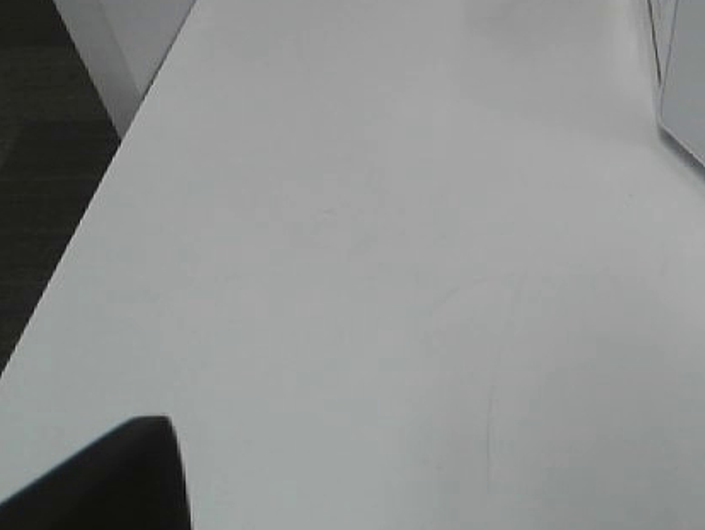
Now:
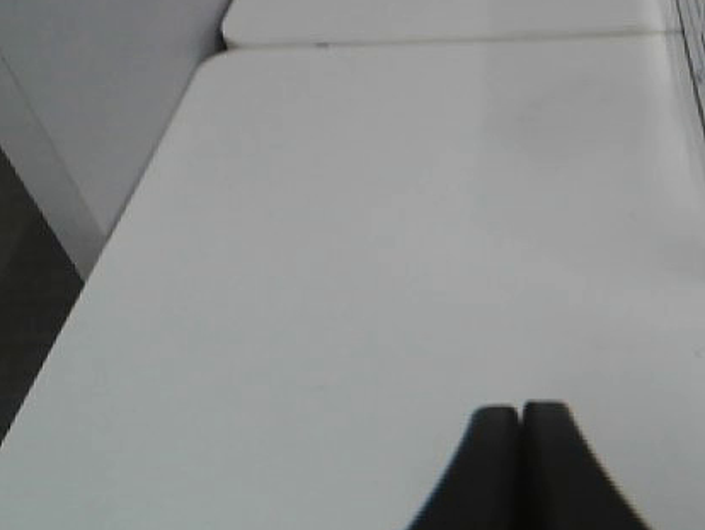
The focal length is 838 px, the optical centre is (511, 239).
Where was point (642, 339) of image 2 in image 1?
[589, 187]
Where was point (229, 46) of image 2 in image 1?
out of view
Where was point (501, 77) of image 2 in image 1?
out of view
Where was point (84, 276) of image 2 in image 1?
[121, 133]
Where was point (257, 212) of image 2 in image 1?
[272, 83]
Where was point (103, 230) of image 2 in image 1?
[139, 94]
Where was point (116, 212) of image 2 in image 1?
[150, 79]
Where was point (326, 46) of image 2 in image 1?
out of view
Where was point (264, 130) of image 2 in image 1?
[275, 18]
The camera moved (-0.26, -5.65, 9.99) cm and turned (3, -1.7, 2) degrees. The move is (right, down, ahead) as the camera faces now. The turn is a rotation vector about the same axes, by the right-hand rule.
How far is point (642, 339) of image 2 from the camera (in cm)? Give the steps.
In image 1: (589, 187)
Lens distortion: small
With the camera's turn undone = (589, 187) rotated by (-3, 1.7, -2) degrees = (613, 228)
Parallax in y = 228 - 339 = -111 px
Pixels from centre = 228 - 239 = -11 px
Depth = (focal length × move down - pixels from centre × move ahead) / parallax = (838 × (-5.65) - (-11) × 9.99) / (-111) = (-4734.7 - (-109.89)) / (-111) = -4624.81 / (-111) = 41.7 cm
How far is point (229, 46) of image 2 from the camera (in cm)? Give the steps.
In image 1: out of view, so can't triangulate
Depth by eye ≈ 64.8 cm
